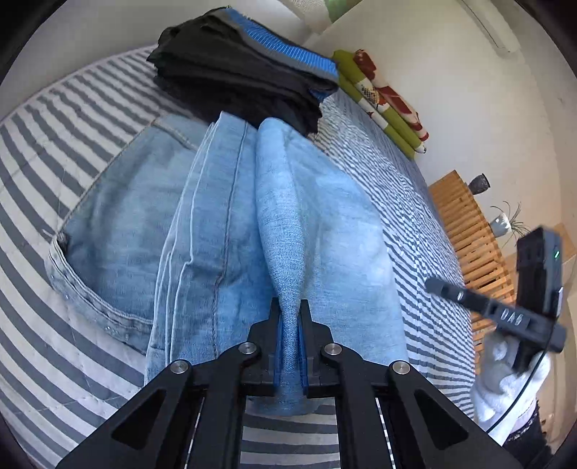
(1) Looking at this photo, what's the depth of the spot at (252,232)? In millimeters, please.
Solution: Somewhere near 184 mm.
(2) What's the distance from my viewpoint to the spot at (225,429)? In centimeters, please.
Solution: I'd say 4.0 cm.
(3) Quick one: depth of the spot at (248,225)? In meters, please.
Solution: Close to 0.184 m.
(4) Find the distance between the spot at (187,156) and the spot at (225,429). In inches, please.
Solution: Around 8.1 in.
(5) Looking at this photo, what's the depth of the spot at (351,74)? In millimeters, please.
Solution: Depth: 1109 mm.
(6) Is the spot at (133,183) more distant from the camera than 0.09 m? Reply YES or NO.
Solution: YES.
